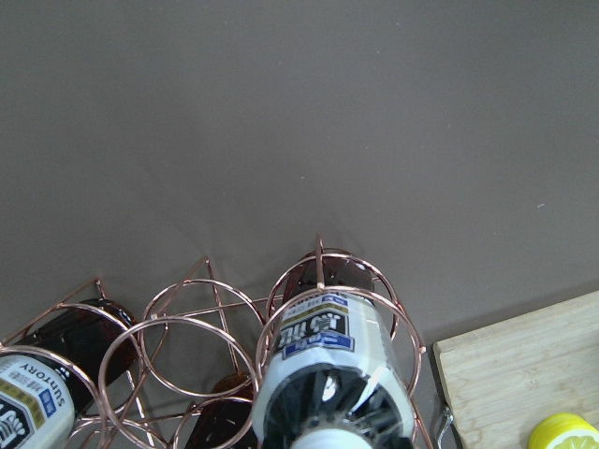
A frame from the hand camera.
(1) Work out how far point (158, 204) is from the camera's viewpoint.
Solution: approx. 12.9 in
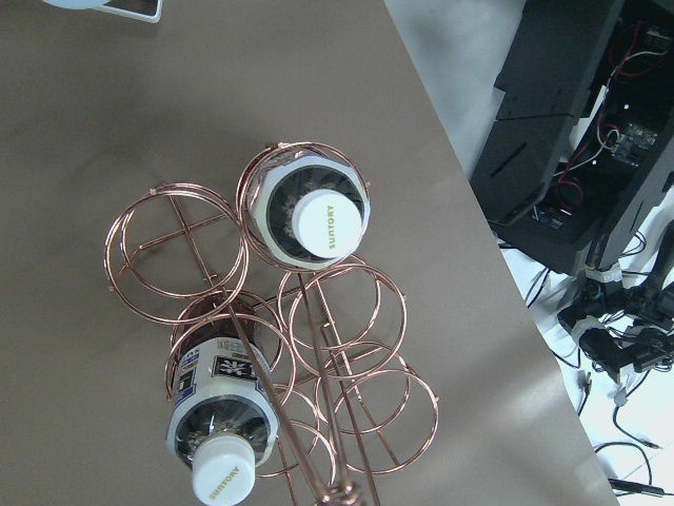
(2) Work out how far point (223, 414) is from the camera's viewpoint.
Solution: approx. 11.2 in
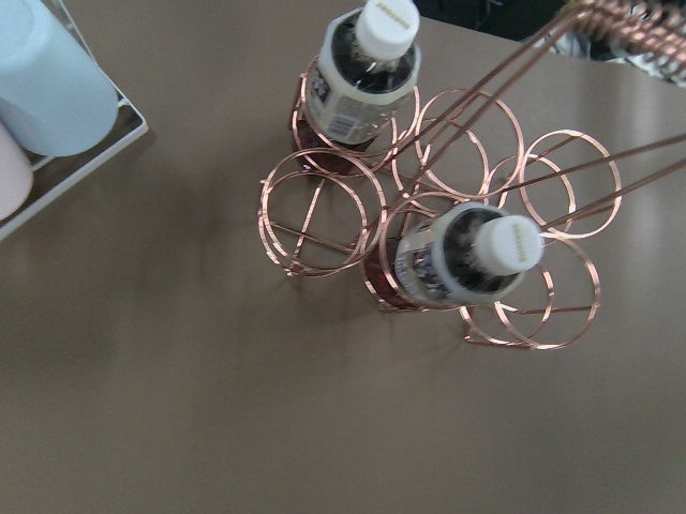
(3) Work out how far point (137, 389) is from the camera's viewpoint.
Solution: approx. 17.1 in
